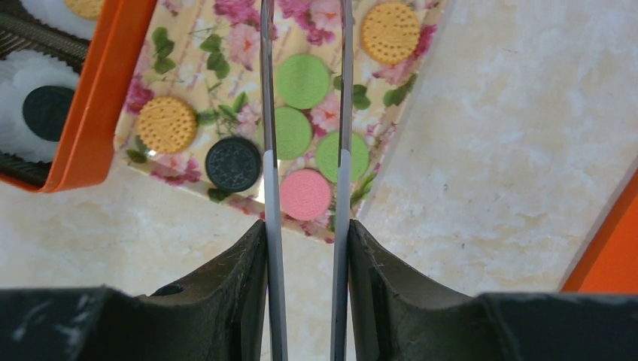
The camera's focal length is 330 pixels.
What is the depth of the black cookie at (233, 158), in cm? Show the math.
Physical span ≈ 4.5 cm
Opposite edges: (233, 137), (233, 192)
Apparent span = 192 - 137 = 55 px
Depth = focal length * physical span / apparent span = 330 * 4.5 / 55 = 27.0 cm
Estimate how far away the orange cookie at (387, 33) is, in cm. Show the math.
Physical span ≈ 4.5 cm
Opposite edges: (363, 33), (418, 33)
Apparent span = 418 - 363 = 55 px
Depth = focal length * physical span / apparent span = 330 * 4.5 / 55 = 27.0 cm
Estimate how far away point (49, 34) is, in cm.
23.1
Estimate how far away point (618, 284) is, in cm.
28.8
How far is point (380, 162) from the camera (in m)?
0.268
